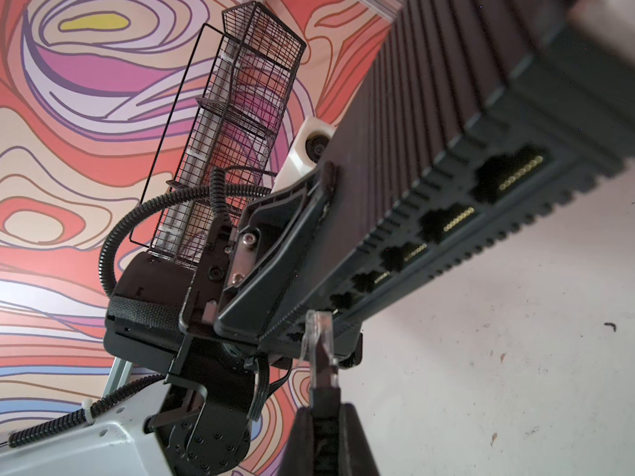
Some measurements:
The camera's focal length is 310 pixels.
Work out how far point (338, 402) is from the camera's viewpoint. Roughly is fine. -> 0.09 m
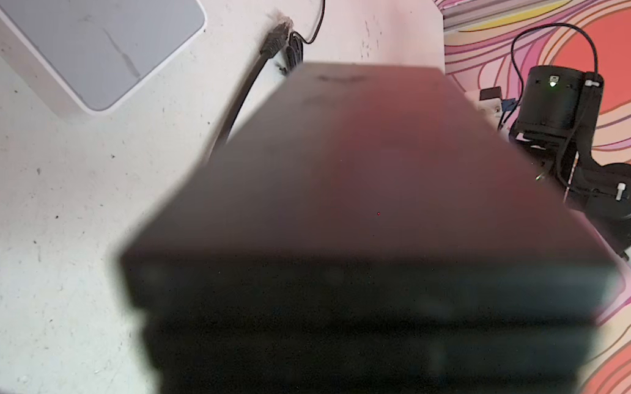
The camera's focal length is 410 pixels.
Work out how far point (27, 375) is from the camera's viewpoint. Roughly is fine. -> 0.20 m
